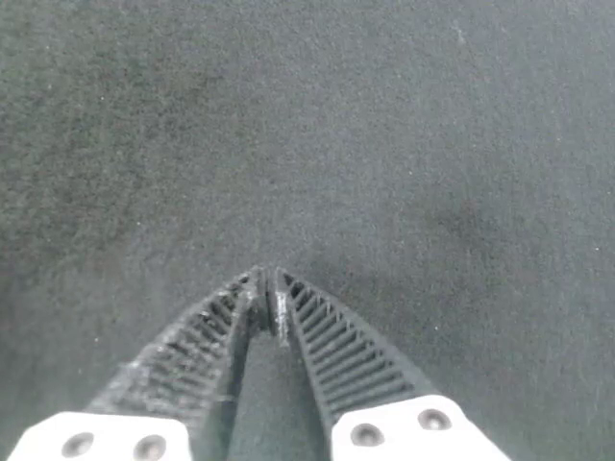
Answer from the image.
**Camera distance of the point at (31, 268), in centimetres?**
15.2 cm

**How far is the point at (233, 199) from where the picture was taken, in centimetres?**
17.7 cm

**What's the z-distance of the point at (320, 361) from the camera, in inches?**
3.8 in

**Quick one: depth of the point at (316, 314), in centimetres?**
11.2 cm

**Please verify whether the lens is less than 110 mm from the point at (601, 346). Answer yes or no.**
No

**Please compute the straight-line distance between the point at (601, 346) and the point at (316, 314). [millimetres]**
160 mm

